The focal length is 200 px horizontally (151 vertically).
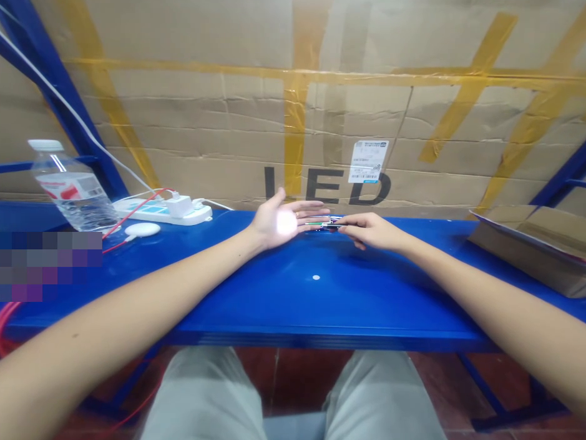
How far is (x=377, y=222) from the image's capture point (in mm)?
304

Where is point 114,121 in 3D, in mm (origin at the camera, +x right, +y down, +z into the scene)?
(-377, -276, 437)

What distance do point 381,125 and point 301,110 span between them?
17.4 centimetres

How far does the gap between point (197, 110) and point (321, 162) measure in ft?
0.976

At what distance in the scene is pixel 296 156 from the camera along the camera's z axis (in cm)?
47.1

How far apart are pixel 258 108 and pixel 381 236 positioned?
41.3cm

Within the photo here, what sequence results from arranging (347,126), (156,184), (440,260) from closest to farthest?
(440,260) → (347,126) → (156,184)

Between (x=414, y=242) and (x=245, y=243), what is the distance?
24.5 cm

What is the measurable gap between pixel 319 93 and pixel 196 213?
43.6cm

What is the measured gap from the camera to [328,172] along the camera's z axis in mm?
492

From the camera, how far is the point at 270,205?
0.317 meters

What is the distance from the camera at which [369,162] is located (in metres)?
0.463

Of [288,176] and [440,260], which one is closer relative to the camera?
[440,260]

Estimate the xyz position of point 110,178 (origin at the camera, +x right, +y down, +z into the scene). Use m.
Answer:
(-0.455, -0.140, 0.519)

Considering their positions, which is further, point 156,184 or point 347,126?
point 156,184

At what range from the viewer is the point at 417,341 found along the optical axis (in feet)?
1.407

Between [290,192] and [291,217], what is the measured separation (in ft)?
0.648

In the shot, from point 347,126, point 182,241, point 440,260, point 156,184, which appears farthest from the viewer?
point 156,184

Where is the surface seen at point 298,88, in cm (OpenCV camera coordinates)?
(1.2, -34.3, 38.3)

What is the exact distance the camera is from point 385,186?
507 mm

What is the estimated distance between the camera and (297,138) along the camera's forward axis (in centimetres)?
44.5

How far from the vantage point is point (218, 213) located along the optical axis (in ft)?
1.791
